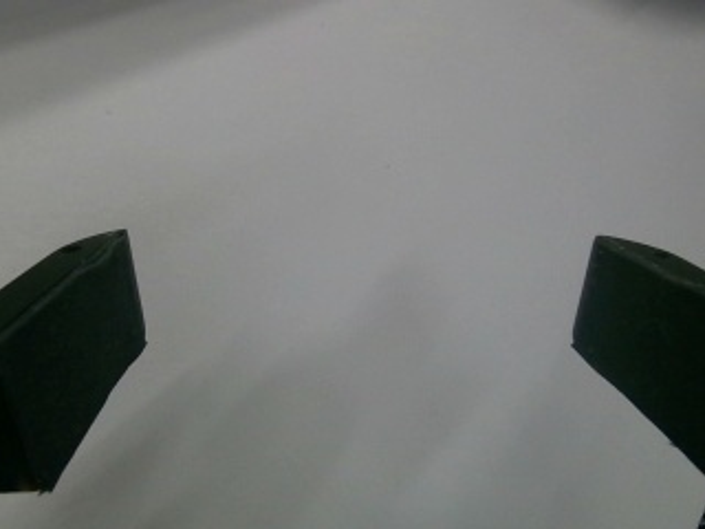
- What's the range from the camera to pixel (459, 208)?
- Maybe 7.2 inches.
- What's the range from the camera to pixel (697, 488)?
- Maybe 5.6 inches.
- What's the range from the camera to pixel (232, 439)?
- Maybe 4.7 inches.
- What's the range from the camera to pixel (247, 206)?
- Maybe 6.3 inches.
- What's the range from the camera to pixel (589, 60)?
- Maybe 10.5 inches.
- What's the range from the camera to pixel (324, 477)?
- Maybe 4.7 inches.
